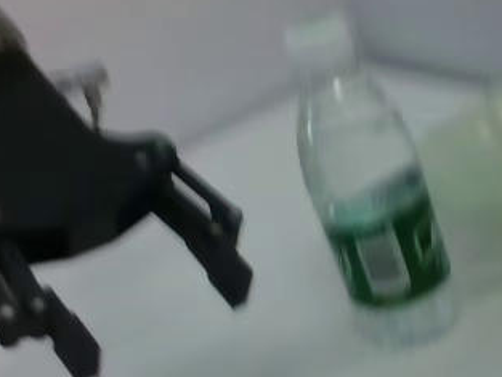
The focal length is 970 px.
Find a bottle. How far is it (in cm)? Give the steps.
Position in the image: (356, 148)
Opposite edges: (315, 22), (417, 343)
Size in pixels = √((417 − 315)² + (343 − 22)²) = 337 px
Real size ≈ 17.7 cm
Distance = focal length × real size / size in pixels = 970 × 17.7 / 337 = 50.9 cm
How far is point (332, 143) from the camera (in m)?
0.48
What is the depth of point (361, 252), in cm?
49.7
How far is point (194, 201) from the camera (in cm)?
42.9
